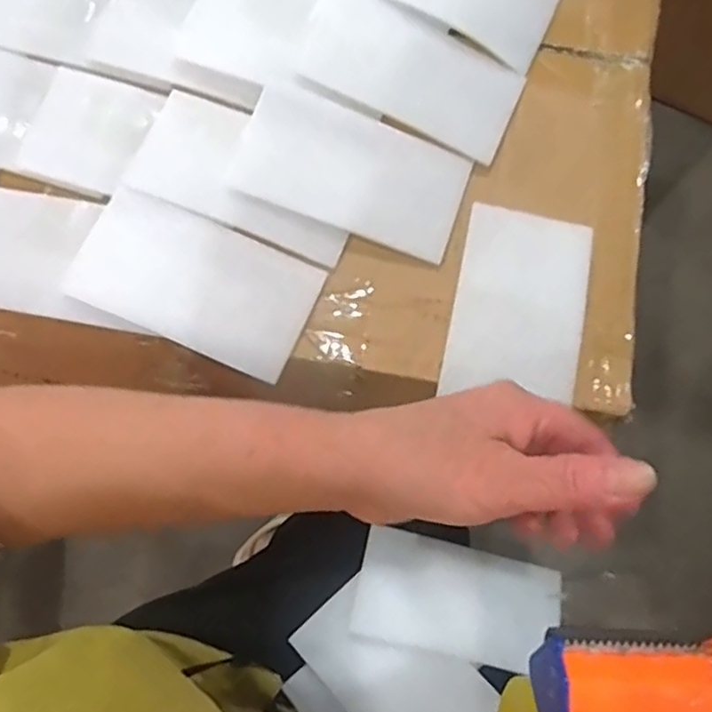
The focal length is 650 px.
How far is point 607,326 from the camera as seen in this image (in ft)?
1.342

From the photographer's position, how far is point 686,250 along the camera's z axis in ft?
3.490

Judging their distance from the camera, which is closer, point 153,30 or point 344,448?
point 344,448

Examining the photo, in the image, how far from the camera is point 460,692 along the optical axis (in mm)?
414

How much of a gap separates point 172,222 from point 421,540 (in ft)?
0.917

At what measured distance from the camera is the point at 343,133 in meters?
0.440

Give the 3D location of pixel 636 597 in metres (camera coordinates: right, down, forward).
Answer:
(0.411, 0.356, 0.938)

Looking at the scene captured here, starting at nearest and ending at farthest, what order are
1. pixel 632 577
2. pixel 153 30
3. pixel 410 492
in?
pixel 410 492
pixel 153 30
pixel 632 577

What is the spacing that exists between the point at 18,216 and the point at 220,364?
6.31 inches

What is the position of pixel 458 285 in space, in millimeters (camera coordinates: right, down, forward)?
(64, -44, 415)

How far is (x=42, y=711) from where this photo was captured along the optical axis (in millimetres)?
204

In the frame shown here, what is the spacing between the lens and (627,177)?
0.449 metres

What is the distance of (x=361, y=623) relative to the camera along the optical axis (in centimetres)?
43.8

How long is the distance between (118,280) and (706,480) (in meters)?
0.887

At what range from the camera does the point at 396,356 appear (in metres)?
0.398

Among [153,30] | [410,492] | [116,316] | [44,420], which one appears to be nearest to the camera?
[410,492]

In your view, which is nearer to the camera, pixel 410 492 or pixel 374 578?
pixel 410 492

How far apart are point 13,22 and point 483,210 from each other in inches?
13.56

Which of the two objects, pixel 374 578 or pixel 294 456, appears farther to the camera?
pixel 374 578

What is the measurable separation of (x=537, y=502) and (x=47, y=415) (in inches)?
8.11

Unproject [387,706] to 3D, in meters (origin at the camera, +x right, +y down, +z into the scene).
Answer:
(0.021, 0.232, 0.419)

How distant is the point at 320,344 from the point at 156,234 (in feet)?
0.408

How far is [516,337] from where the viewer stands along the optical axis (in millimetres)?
400
